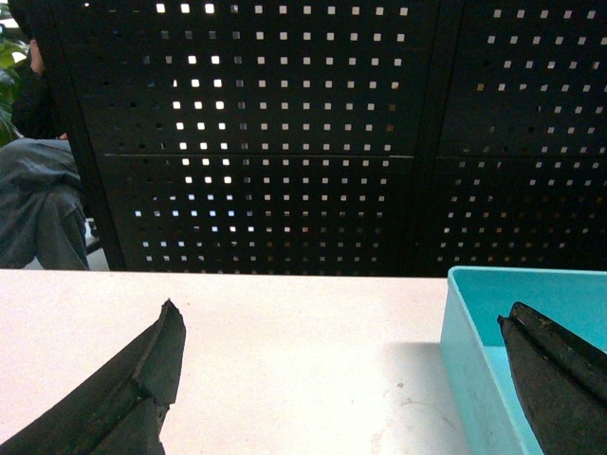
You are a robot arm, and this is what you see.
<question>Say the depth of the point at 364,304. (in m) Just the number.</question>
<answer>0.491</answer>
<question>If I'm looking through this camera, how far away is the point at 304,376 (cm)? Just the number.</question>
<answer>39.6</answer>
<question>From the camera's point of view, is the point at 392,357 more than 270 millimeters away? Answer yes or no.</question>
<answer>Yes</answer>
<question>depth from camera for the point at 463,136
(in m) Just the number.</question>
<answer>0.696</answer>
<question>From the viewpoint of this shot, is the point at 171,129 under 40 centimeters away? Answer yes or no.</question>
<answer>No</answer>
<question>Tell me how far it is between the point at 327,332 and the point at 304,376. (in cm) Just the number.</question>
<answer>6.8</answer>
